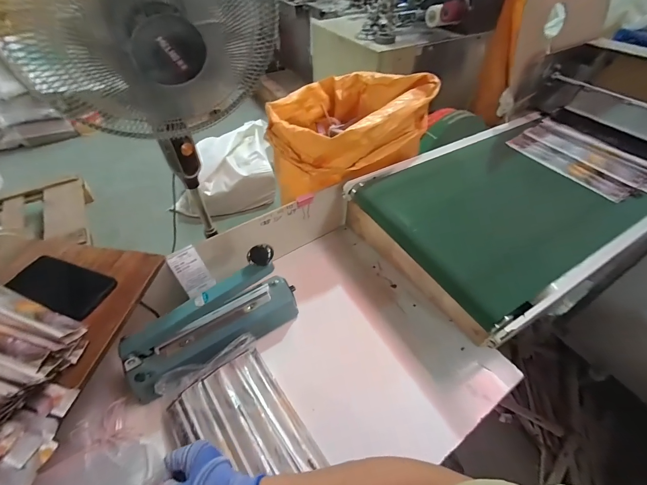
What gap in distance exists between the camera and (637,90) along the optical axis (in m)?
0.85

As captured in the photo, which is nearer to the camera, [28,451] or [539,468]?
[28,451]

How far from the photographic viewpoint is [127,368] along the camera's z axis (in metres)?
0.47

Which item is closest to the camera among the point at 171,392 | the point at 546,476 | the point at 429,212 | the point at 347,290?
the point at 171,392

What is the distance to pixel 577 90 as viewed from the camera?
0.84 meters

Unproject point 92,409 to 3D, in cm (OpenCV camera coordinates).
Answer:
(-37.4, 27.1, 49.2)

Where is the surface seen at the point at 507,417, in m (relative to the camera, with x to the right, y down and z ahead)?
(0.559, 0.534, 0.924)

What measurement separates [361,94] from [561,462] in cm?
120.7

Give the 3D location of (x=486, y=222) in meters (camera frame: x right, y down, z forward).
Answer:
(0.385, -0.047, 0.716)

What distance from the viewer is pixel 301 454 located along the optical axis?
0.44 m

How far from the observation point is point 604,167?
71.6 centimetres

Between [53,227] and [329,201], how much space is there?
1.32m

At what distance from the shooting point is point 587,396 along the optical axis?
0.94 metres

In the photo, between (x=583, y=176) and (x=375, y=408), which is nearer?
(x=375, y=408)

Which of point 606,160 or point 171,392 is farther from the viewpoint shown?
point 606,160

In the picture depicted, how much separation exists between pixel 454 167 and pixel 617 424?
89.8 centimetres

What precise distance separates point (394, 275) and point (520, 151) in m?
0.47

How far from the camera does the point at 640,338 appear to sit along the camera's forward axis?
2.604 ft

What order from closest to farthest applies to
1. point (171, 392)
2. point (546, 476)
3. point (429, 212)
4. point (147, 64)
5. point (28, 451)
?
point (28, 451), point (147, 64), point (171, 392), point (429, 212), point (546, 476)

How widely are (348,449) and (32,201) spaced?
6.012ft

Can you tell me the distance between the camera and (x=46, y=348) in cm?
38.6

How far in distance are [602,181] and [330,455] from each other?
2.650 feet

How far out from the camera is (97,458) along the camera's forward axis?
45.6 cm
